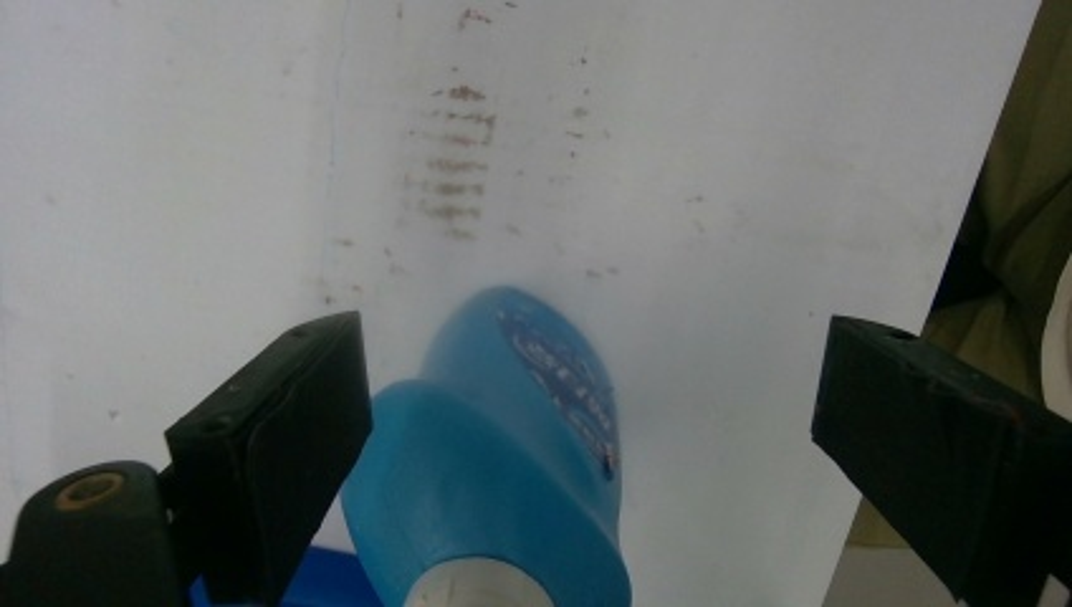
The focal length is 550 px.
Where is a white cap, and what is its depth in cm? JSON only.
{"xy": [463, 580], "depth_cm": 10.5}
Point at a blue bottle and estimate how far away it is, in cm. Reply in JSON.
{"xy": [481, 486], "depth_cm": 12.1}
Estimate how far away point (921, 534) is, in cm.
7.3
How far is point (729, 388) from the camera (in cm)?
28.0
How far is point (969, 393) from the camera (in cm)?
6.7
